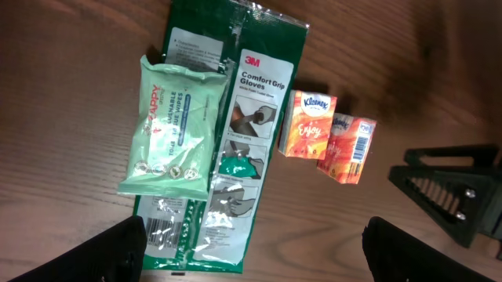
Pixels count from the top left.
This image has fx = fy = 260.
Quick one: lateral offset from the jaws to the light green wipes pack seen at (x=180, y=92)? 0.064 meters to the left, more or less.
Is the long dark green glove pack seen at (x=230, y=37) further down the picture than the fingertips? No.
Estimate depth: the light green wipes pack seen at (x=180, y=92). The depth is 0.225 meters.
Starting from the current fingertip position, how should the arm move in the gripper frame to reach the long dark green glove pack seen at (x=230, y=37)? 0.022 meters to the left, 0.054 meters up and 0.198 meters forward in the gripper frame.
